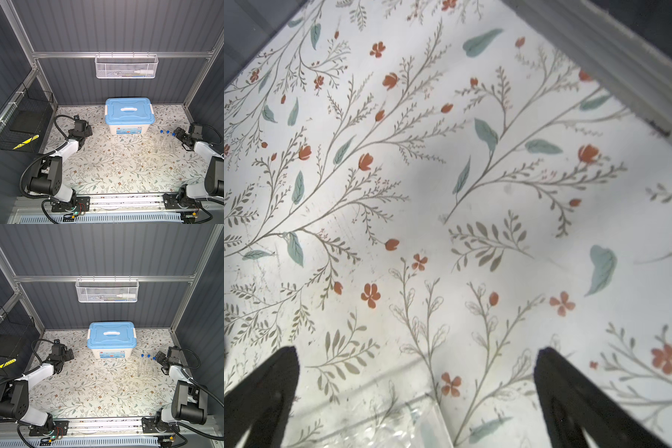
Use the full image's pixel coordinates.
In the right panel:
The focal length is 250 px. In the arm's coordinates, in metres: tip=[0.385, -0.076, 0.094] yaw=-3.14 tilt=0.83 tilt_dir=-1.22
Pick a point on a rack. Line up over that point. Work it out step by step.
Rack: at (421, 425)
Where the gripper would land: (455, 335)
Gap right in the picture ≈ -0.024 m
Gap up in the picture ≈ -0.051 m
Picture right, in the arm's axes = (cos(yaw), sin(yaw)) = (cos(-3.14), sin(-3.14)) = (-1.000, -0.002)
Picture up, in the arm's axes = (-sin(yaw), cos(yaw)) = (0.002, -1.000)
Move = gap right × picture right + gap up × picture up = -0.024 × (-1.000, -0.002) + (-0.051) × (0.002, -1.000) = (0.024, 0.051) m
Goal = tip + move = (0.385, -0.076) + (0.024, 0.051) = (0.409, -0.025) m
Length of the move = √(0.024² + 0.051²) = 0.056 m
Lined up before the move (within 0.02 m)? 0.056 ≥ 0.02, so no
